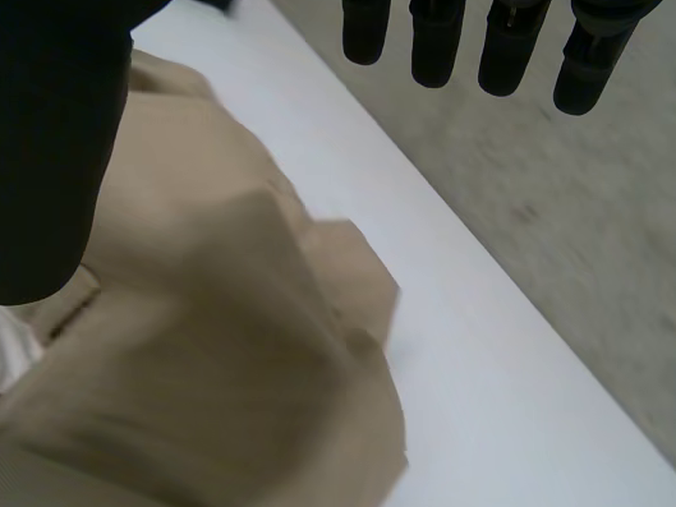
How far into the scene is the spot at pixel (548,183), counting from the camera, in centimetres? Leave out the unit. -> 62.0
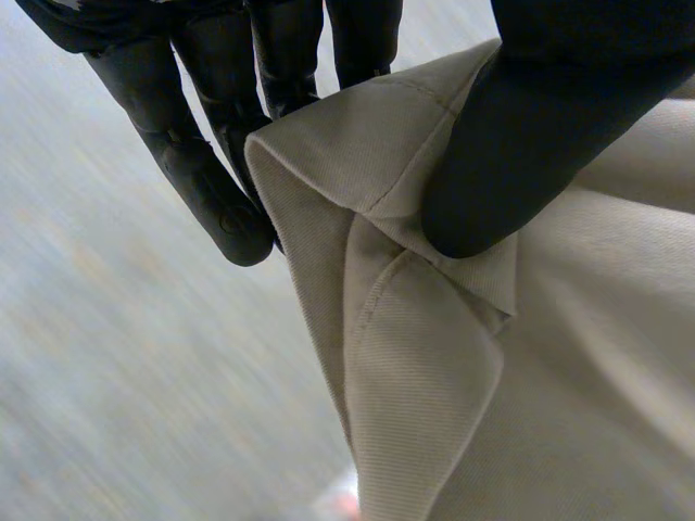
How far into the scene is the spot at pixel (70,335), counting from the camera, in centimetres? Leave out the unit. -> 50.5
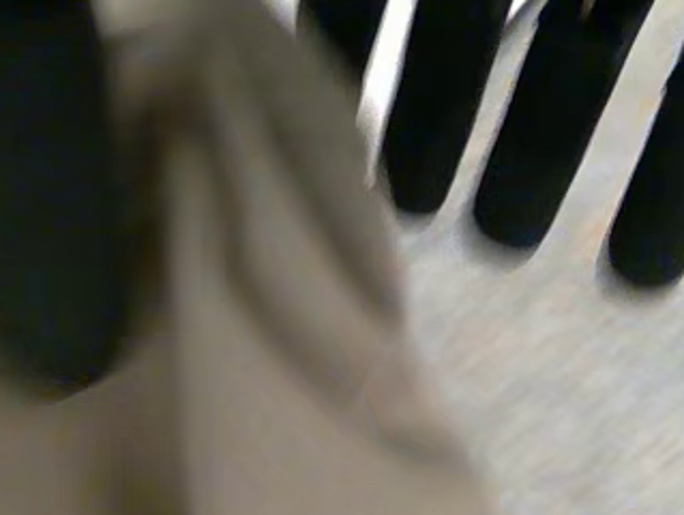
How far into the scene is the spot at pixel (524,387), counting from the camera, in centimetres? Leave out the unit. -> 63.7
